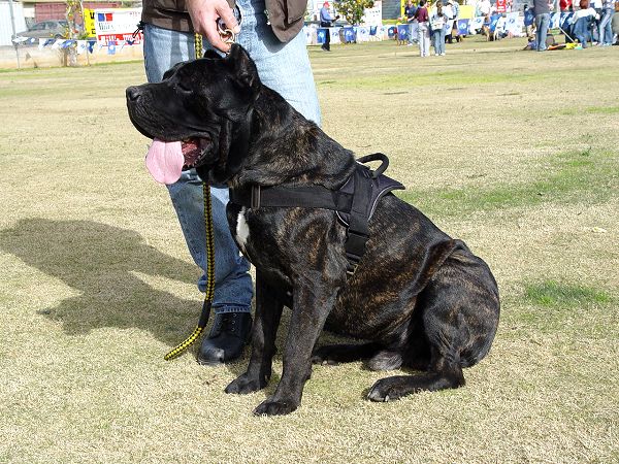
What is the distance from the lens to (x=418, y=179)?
837cm

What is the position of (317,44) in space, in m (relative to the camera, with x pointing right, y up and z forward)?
(0.50, 12.09, 52.28)

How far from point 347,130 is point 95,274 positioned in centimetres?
717

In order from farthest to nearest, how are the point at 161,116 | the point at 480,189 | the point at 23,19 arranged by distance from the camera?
the point at 23,19
the point at 480,189
the point at 161,116

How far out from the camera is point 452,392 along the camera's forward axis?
3594 mm

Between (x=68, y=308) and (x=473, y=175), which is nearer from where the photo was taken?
(x=68, y=308)

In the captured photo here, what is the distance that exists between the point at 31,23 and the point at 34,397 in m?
61.2

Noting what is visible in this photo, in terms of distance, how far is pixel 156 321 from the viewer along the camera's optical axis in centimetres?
475

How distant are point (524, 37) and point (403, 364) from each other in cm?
4376

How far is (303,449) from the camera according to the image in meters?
3.12

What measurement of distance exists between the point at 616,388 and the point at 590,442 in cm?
58

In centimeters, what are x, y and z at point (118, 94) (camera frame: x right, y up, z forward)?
(-499, 359, 2111)

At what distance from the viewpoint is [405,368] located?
3969mm

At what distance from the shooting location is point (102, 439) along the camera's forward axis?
128 inches

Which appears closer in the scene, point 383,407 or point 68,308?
point 383,407

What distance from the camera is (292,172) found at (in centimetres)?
353

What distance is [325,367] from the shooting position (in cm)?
404

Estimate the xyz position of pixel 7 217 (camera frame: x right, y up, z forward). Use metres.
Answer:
(-2.80, 0.14, 7.50)

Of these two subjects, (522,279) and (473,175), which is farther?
(473,175)

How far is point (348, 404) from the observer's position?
355 centimetres

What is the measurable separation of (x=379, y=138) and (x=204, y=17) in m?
7.74

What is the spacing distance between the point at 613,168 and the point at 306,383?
5656mm

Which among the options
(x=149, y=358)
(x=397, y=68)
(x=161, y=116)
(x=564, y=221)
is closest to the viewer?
(x=161, y=116)
